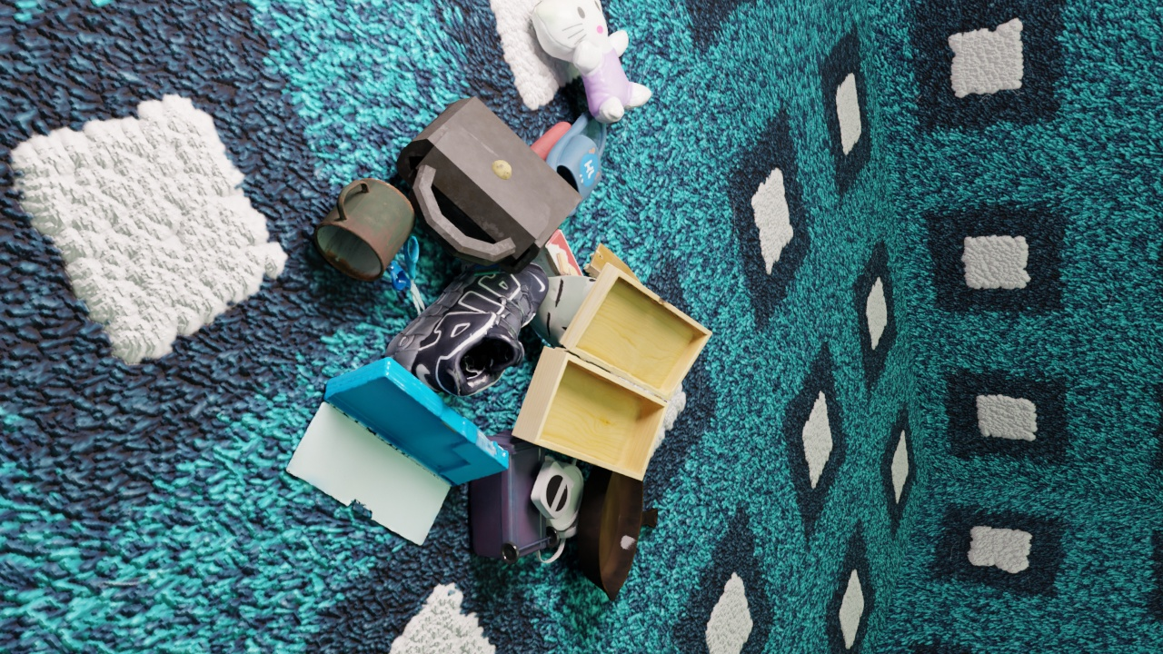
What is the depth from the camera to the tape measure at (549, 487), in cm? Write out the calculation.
Edge pixels: (567, 472), (537, 509)
Physical size parallel to the image plane ≈ 6.3 cm
Size in pixels = √((567 − 537)² + (509 − 472)²) = 48 px
Focal length ≈ 830 px
Distance from the camera = focal length × physical size / size in pixels = 830 × 6.3 / 48 = 108.9 cm
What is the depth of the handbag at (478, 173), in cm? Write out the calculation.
Edge pixels: (413, 139), (537, 255)
Physical size parallel to the image plane ≈ 19.9 cm
Size in pixels = √((537 − 413)² + (255 − 139)²) = 170 px
Distance from the camera = focal length × physical size / size in pixels = 830 × 19.9 / 170 = 97.2 cm
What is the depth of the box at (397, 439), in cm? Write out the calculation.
Edge pixels: (332, 377), (467, 482)
Physical size parallel to the image plane ≈ 20.1 cm
Size in pixels = √((467 − 332)² + (482 − 377)²) = 171 px
Distance from the camera = focal length × physical size / size in pixels = 830 × 20.1 / 171 = 97.6 cm
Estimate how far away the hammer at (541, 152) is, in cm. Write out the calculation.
Edge pixels: (564, 121), (564, 275)
Physical size parallel to the image plane ≈ 21.2 cm
Size in pixels = 275 − 121 = 154 px
Distance from the camera = focal length × physical size / size in pixels = 830 × 21.2 / 154 = 114.3 cm
